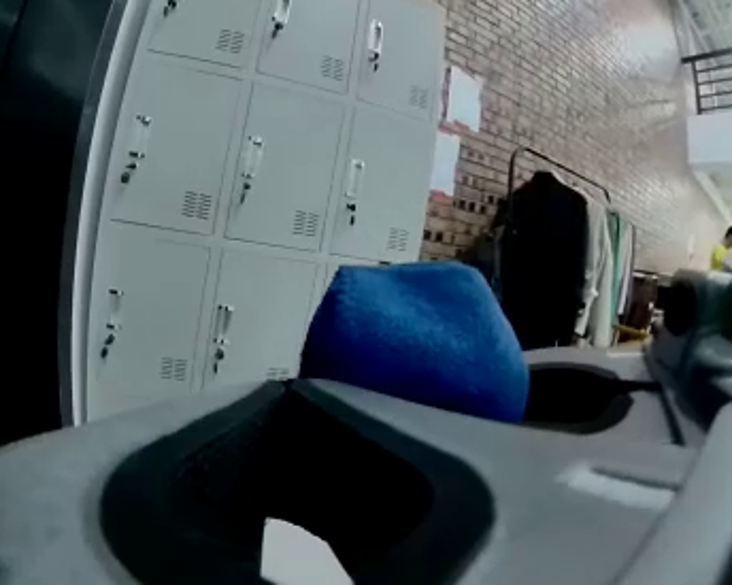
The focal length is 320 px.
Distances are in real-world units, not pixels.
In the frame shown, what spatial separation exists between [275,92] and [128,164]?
1.391 feet

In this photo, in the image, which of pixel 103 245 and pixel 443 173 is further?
pixel 443 173

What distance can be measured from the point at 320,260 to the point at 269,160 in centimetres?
30.0

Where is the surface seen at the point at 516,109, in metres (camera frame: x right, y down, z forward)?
(0.868, -0.953, 1.568)

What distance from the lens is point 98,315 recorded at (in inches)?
25.74

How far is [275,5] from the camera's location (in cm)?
62.8

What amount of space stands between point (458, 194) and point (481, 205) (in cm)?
16.1

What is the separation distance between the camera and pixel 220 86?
63.4 centimetres

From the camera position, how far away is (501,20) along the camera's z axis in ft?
4.66

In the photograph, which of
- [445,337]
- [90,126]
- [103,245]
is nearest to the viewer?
[445,337]

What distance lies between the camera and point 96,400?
2.300ft

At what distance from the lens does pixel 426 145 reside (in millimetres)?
913

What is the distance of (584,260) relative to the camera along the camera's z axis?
131.9 cm

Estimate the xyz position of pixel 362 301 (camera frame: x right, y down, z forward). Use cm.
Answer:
(-0.1, 0.3, 11.4)

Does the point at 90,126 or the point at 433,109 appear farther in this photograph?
the point at 433,109

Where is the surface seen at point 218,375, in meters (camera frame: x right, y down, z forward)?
(-0.396, 0.243, 0.826)

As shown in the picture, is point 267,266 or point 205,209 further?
point 267,266

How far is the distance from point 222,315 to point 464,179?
4.184ft

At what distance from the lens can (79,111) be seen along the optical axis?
1.288 ft

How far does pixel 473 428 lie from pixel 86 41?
31.92 inches

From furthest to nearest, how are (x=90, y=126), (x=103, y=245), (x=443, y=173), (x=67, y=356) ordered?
(x=443, y=173), (x=103, y=245), (x=67, y=356), (x=90, y=126)

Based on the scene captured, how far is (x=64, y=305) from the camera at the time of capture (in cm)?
50.0

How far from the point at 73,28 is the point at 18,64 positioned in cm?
14.4
